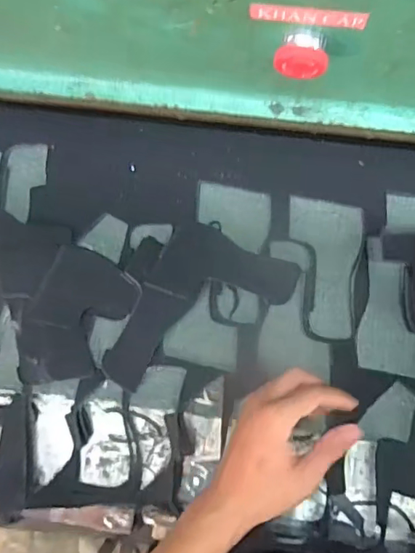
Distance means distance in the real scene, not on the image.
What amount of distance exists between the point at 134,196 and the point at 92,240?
0.072 meters

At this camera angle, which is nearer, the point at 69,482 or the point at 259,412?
the point at 259,412

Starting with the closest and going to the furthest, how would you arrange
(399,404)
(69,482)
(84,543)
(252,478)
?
(252,478) → (399,404) → (69,482) → (84,543)

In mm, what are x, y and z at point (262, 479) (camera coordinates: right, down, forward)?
(46, 162, 420)

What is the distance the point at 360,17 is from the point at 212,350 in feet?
1.253

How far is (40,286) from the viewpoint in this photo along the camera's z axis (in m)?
0.570

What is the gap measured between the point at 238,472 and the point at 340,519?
0.730ft

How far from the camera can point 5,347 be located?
1.955 feet

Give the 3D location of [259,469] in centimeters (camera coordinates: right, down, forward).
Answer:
(4.3, 15.4, 42.1)

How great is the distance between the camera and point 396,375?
0.544 metres

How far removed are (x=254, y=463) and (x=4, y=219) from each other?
391 millimetres

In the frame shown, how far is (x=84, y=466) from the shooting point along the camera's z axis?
0.607 meters

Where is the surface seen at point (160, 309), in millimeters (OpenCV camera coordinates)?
(-51, 34, 565)

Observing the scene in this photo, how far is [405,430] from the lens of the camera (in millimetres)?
545

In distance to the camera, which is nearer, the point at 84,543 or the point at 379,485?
the point at 379,485

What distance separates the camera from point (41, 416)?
0.620 metres

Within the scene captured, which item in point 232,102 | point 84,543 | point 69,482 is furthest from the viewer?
point 84,543

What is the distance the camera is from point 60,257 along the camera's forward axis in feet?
1.830

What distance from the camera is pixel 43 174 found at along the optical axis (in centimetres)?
58.8

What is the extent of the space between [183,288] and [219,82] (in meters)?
0.232

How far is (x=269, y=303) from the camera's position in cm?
56.2

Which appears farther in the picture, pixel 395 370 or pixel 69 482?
pixel 69 482

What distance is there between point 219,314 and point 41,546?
4.879 ft
